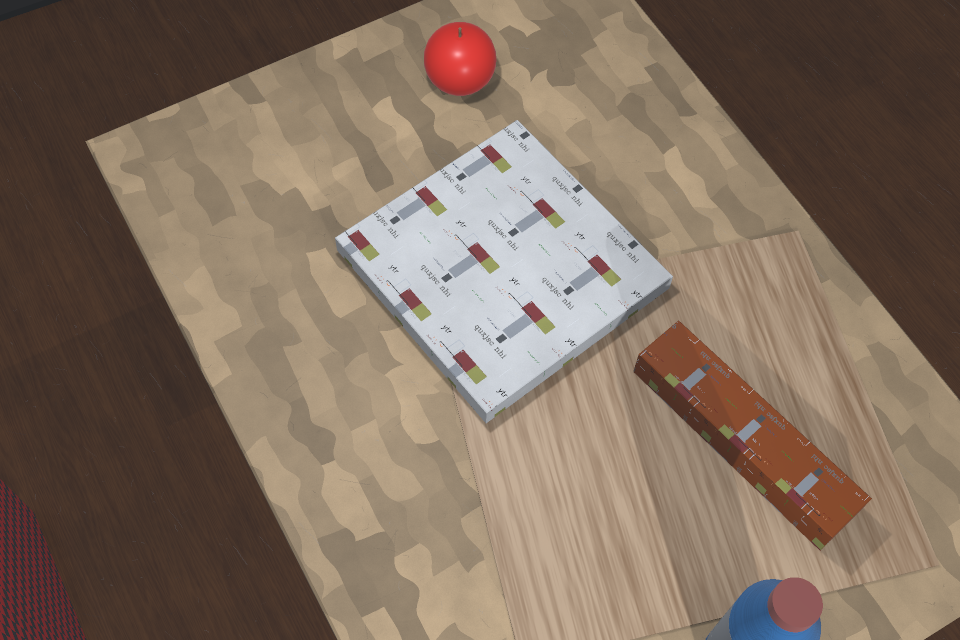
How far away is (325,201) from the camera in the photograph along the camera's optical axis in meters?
1.03

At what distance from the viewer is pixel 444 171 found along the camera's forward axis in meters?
1.02

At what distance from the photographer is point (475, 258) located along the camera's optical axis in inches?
38.62

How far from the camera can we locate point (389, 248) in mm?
984

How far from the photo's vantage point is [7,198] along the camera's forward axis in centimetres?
182.9

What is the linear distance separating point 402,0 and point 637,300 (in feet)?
3.97

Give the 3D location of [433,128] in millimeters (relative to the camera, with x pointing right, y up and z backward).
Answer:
(-42, 172, -1071)

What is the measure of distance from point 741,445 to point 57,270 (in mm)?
1215

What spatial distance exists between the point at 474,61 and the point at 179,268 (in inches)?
12.21

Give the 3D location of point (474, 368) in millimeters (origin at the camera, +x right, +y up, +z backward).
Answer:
(-4, -38, -935)

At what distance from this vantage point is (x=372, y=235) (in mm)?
990

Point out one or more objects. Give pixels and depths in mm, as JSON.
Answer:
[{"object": "box", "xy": [502, 268], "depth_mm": 977}]

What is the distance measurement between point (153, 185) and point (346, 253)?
191mm

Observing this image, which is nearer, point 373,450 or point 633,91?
point 373,450

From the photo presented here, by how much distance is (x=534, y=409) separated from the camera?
0.94m

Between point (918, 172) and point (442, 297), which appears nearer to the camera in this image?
point (442, 297)

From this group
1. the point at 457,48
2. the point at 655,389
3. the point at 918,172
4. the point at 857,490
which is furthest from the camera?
the point at 918,172

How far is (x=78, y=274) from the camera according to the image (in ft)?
5.80
